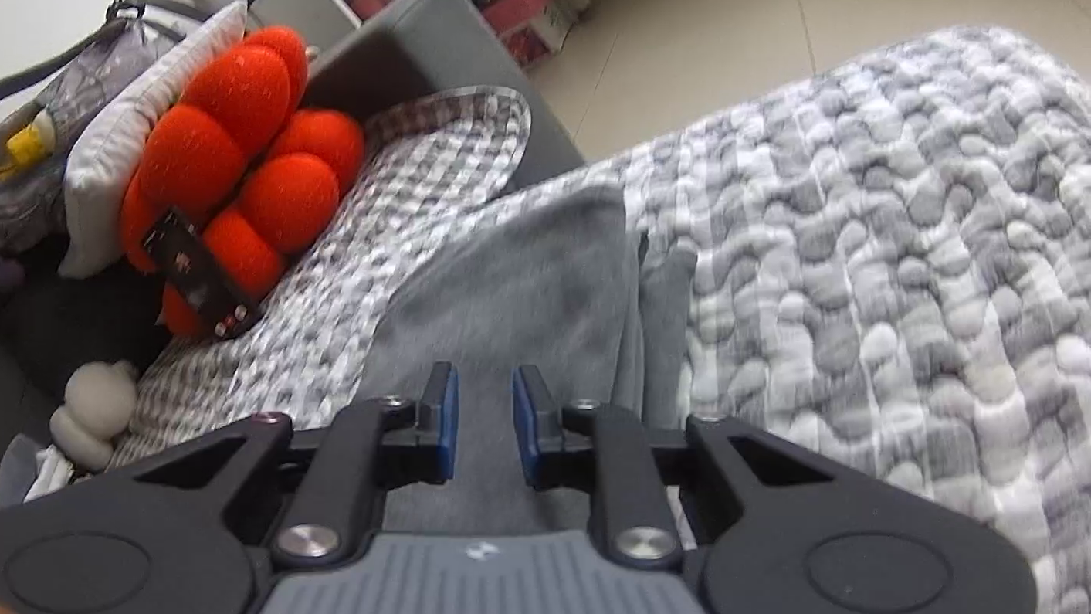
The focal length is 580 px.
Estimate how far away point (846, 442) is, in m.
0.14
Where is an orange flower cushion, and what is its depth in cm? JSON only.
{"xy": [235, 113], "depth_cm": 60.5}
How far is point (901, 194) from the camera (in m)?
0.18
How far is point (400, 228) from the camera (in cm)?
57.6
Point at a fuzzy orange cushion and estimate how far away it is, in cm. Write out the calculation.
Position in the image: (290, 197)
Edge pixels: (257, 232), (326, 164)
Size in the image = sqrt((326 - 257)^2 + (232 - 164)^2) = 97 px
Physical size: about 11.2 cm
Depth = focal length * physical size / size in the image = 580 * 11.2 / 97 = 67.0 cm
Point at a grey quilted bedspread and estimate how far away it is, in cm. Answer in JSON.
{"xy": [887, 222], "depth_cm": 17.3}
